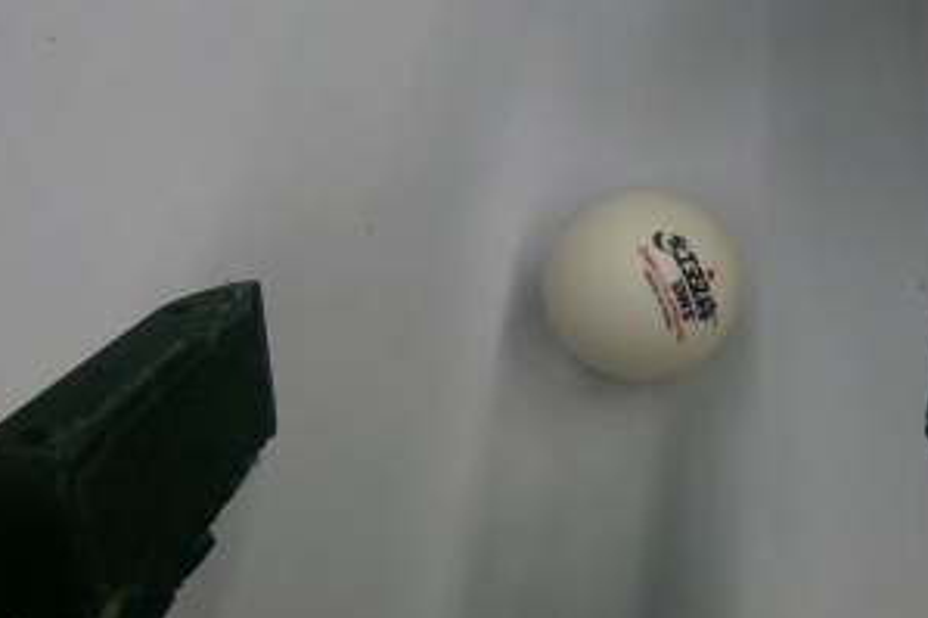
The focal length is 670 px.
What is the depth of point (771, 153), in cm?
17.3
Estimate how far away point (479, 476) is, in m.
0.144
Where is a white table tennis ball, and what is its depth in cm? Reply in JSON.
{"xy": [644, 284], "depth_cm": 11.8}
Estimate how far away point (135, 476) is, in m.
0.060
